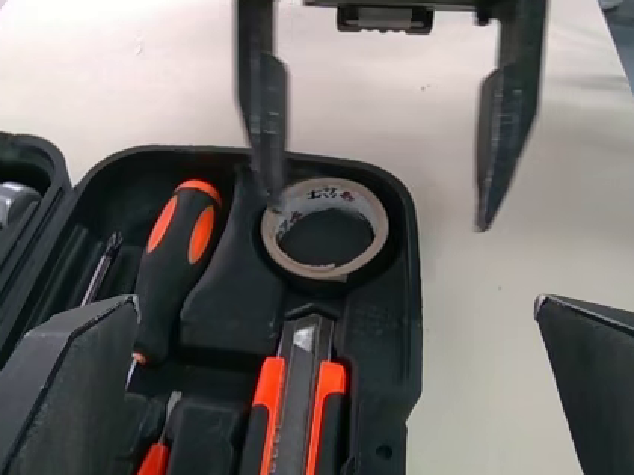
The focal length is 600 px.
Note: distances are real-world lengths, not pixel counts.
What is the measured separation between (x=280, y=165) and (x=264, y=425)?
0.086 m

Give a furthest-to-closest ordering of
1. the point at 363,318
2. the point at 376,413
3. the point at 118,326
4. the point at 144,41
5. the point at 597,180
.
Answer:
the point at 144,41
the point at 597,180
the point at 363,318
the point at 376,413
the point at 118,326

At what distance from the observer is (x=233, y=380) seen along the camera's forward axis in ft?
0.656

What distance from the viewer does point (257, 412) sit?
0.592ft

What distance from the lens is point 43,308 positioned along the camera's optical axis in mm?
210

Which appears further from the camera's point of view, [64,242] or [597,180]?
[597,180]

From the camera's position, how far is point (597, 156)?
0.286 m

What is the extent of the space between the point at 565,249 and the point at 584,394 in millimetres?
172

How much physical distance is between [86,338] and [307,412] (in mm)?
116

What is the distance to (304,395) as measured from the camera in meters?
0.187

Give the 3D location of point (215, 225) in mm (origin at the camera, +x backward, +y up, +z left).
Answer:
(-242, 5, 41)

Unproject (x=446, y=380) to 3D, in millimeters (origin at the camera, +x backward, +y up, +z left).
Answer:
(-212, -52, -46)

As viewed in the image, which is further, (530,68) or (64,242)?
(64,242)

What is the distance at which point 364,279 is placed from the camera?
0.718 feet

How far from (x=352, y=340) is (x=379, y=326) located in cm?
1.1

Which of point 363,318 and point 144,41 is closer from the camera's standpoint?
point 363,318

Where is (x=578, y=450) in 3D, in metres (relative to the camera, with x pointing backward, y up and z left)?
(-0.089, -0.032, -0.040)

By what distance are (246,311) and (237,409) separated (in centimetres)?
3.8

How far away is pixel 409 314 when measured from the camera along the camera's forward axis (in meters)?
0.199

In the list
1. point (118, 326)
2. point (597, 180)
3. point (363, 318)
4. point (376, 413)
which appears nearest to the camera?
point (118, 326)

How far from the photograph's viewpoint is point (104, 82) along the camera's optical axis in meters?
0.340

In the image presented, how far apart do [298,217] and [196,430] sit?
3.84 inches

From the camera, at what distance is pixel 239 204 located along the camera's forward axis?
0.791 feet
